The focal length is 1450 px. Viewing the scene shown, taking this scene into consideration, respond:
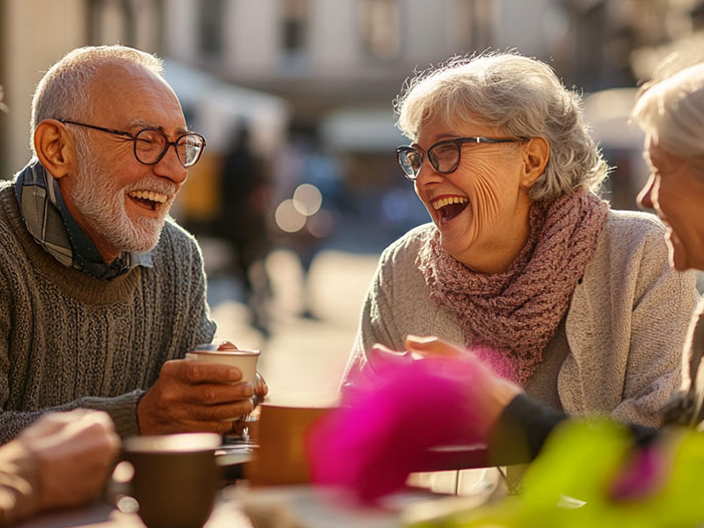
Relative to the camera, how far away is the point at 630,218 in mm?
3416

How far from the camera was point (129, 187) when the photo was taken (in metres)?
3.28

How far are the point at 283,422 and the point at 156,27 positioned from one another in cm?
2156

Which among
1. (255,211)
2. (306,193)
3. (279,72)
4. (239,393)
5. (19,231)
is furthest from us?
(279,72)

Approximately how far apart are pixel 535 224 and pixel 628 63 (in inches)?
1121

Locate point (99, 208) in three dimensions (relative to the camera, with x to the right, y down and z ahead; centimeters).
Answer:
(-56, -12, 323)

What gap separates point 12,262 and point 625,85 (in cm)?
2981

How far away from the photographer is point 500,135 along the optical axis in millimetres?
3400

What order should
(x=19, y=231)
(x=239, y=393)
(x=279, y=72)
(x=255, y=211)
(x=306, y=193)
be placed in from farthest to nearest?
(x=279, y=72)
(x=306, y=193)
(x=255, y=211)
(x=19, y=231)
(x=239, y=393)

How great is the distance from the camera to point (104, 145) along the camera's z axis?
10.9 ft

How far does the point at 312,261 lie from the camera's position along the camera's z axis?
16018 millimetres

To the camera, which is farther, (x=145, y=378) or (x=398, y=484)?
(x=145, y=378)

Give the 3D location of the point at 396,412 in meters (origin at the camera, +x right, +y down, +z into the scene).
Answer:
(0.04, 0.12, 1.17)

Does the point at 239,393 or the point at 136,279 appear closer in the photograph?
the point at 239,393

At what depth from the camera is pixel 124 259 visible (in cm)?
331

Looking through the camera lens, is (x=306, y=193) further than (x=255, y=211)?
Yes

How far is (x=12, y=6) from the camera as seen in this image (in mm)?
15657

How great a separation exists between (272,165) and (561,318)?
15.3 m

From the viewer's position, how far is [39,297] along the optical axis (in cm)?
312

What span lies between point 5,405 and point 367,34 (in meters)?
46.6

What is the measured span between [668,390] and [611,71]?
31.7 meters

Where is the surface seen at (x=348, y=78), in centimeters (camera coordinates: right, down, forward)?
(-10, -621, 4854)

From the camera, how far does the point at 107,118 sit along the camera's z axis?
10.9 feet
